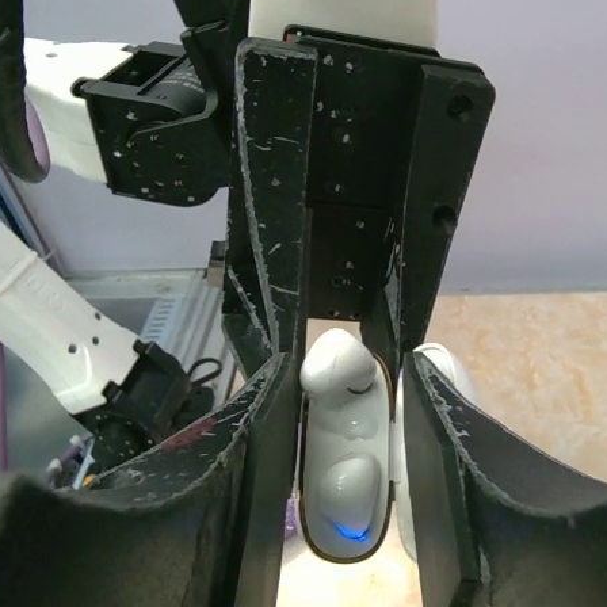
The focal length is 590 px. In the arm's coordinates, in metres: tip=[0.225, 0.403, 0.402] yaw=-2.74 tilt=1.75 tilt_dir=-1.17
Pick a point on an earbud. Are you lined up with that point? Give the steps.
Earbud: at (351, 478)
Going straight down, the gripper lands at: (350, 366)
Error right in the picture: about 0.000 m
Error up in the picture: about -0.026 m
Picture right, in the arm's axes = (cos(yaw), sin(yaw)) = (cos(-2.74), sin(-2.74)) = (-0.920, -0.391)
Picture up, in the arm's axes = (-sin(yaw), cos(yaw)) = (0.391, -0.920)
Move = error right * picture right + error up * picture up = 0.000 * (-0.920, -0.391) + (-0.026) * (0.391, -0.920) = (-0.010, 0.024) m
New position = tip + move = (0.225, 0.403) + (-0.010, 0.024) = (0.215, 0.427) m
Distance to move = sqrt((-0.010)^2 + 0.024^2) = 0.026 m
Lined up (within 0.02 m)? 0.026 >= 0.02, so no
